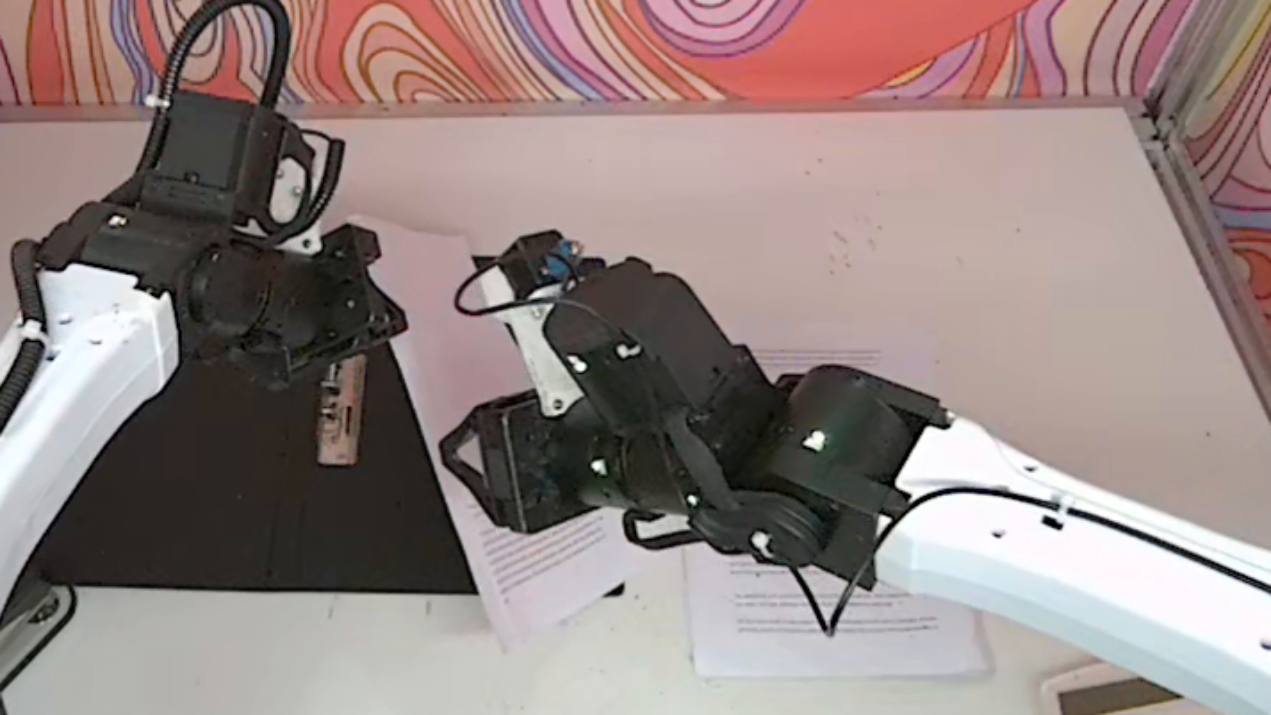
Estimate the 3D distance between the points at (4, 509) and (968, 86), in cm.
104.8
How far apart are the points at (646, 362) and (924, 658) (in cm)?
47.3
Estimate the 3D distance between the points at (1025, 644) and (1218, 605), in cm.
48.2
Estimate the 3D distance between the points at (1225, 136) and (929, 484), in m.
0.883
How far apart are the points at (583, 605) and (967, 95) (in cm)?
68.2
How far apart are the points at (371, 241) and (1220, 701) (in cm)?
49.1
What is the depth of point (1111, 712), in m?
0.847
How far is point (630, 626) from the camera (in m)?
0.918
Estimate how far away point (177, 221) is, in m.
0.628
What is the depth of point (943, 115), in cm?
126.8
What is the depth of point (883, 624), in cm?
91.7
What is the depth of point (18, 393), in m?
0.528
